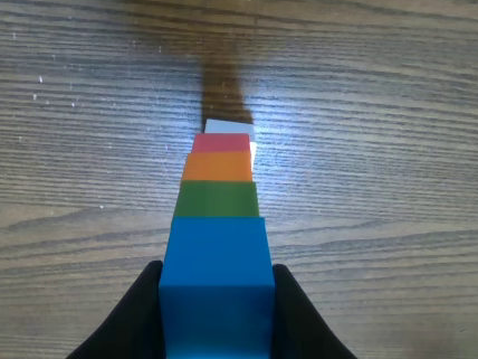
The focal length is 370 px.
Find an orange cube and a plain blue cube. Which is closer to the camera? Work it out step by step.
Orange cube: at (225, 166), depth ≈ 13.1 cm
Plain blue cube: at (217, 287), depth ≈ 7.9 cm
Compare the depths: 7.9 < 13.1
Closer to the camera: plain blue cube
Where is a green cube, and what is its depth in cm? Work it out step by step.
Position in the image: (209, 199)
Endpoints: (178, 199), (256, 199)
Span in the image = 256 - 178 = 78 px
True span ≈ 2.4 cm
Depth = focal length × true span / span in the image = 370 × 2.4 / 78 = 11.4 cm
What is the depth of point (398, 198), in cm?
21.7
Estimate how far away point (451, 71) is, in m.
0.184
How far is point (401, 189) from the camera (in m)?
0.214
